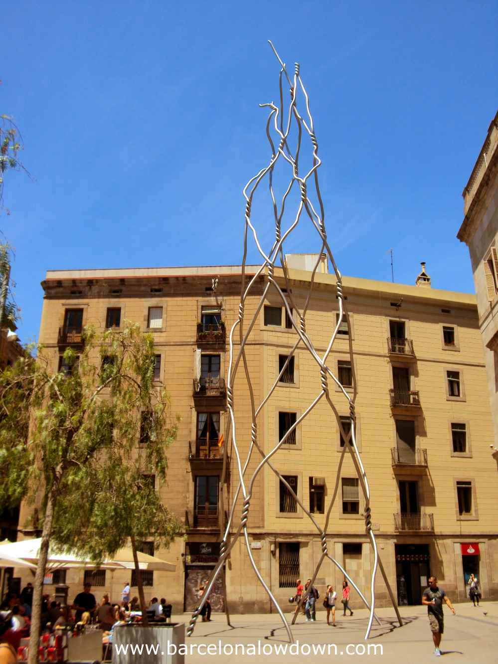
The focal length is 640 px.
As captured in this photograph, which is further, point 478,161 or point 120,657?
point 478,161

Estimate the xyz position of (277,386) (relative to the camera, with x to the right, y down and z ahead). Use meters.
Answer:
(1.38, 2.58, 30.52)

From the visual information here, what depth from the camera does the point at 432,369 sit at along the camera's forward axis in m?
33.8

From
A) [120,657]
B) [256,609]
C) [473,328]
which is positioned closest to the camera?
[120,657]

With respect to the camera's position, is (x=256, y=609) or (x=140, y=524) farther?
(x=256, y=609)

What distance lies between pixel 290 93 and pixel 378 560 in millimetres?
8779

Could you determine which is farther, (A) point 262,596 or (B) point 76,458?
(A) point 262,596

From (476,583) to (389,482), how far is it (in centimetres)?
598

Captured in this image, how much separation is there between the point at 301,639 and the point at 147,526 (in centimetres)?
451

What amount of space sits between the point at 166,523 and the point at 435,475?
1791cm

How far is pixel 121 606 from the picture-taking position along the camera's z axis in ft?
63.2

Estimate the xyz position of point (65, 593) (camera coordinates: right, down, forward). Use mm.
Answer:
(-8289, 11836, 28859)

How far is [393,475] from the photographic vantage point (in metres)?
31.2

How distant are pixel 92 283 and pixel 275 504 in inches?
578

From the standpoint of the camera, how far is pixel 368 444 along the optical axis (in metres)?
31.3

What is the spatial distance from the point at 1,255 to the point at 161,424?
554 centimetres

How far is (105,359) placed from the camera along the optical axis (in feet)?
46.8

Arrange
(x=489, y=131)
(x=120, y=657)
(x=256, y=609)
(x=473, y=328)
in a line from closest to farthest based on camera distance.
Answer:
(x=120, y=657), (x=489, y=131), (x=256, y=609), (x=473, y=328)

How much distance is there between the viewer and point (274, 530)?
94.4ft

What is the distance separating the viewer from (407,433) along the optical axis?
3238 centimetres

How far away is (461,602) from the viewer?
2964cm

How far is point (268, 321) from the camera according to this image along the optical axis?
32.5 meters

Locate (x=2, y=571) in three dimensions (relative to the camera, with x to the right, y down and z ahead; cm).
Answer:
(-1274, 1236, 3297)
